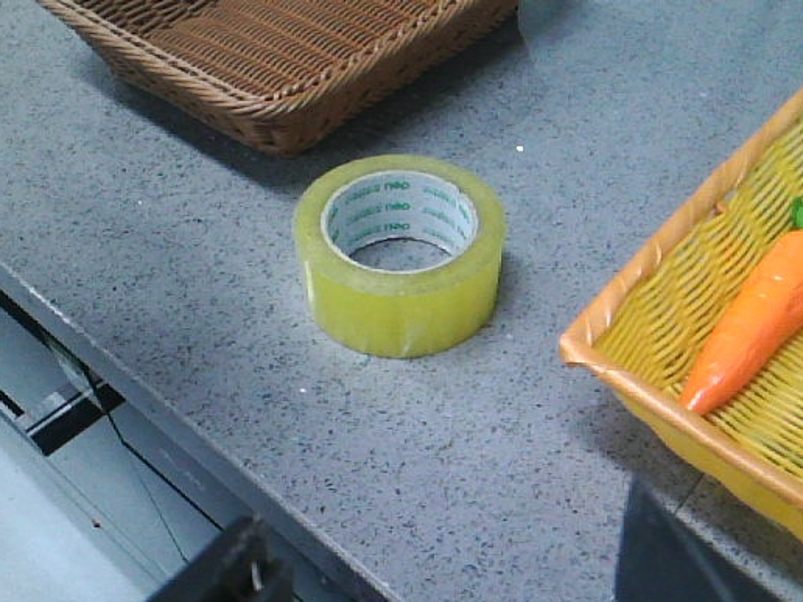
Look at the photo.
1. If the orange toy carrot rolls and bumps the tape, does the tape get pushed right or left as the camera sees it?
left
2. If we want the tape and the orange toy carrot less likely to touch, which way should the tape be nudged sideways in the picture, left or right?
left
